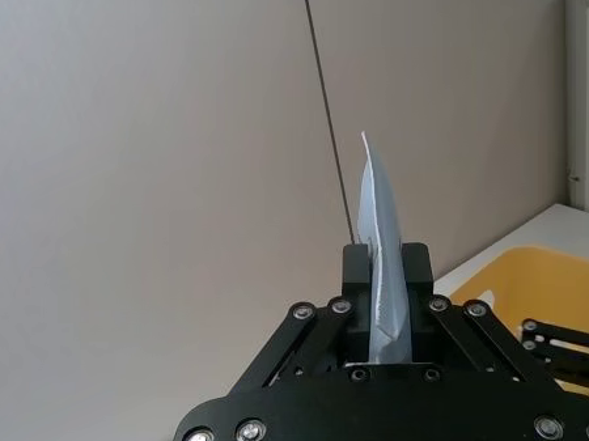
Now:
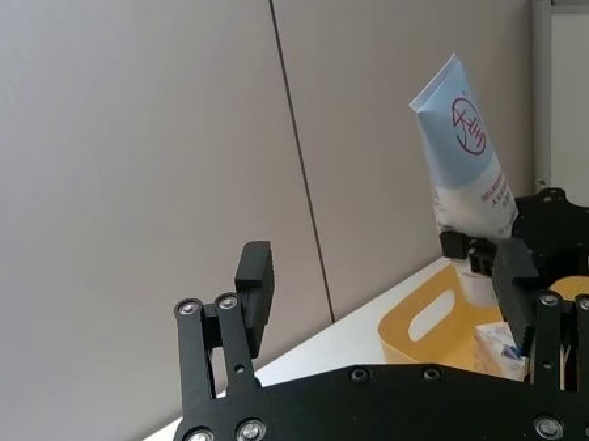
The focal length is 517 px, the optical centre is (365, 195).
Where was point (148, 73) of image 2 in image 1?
[187, 75]
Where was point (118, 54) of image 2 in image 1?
[158, 56]
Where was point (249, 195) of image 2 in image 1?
[285, 195]
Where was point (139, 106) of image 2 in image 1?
[178, 108]
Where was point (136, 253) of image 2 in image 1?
[176, 254]
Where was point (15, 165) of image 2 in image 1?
[59, 168]
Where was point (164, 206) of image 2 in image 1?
[202, 207]
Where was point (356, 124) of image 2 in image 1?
[390, 123]
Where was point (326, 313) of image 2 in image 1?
hidden
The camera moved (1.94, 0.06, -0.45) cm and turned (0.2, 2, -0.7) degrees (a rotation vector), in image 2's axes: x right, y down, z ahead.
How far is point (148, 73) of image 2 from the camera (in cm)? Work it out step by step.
Same point in image 1: (187, 75)
Lens distortion: small
Without the rotation = (187, 75) rotated by (-0.2, -2, 0.7) degrees = (168, 73)
Disparity in x = 168 - 148 = 20 px
Pixels from centre = 168 - 365 = -197 px
Depth = (focal length * move right - pixels from centre * move ahead) / disparity = (517 * 1.94 - (-197) * (-0.45)) / 20 = (1002.98 - 88.65) / 20 = 914.33 / 20 = 45.7 cm
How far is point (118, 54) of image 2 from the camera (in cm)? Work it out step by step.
Same point in image 1: (158, 56)
Lens distortion: small
Without the rotation = (158, 56) rotated by (-0.2, -2, 0.7) degrees = (139, 53)
Disparity in x = 139 - 118 = 21 px
Pixels from centre = 139 - 365 = -226 px
Depth = (focal length * move right - pixels from centre * move ahead) / disparity = (517 * 1.94 - (-226) * (-0.45)) / 21 = (1002.98 - 101.7) / 21 = 901.28 / 21 = 42.9 cm
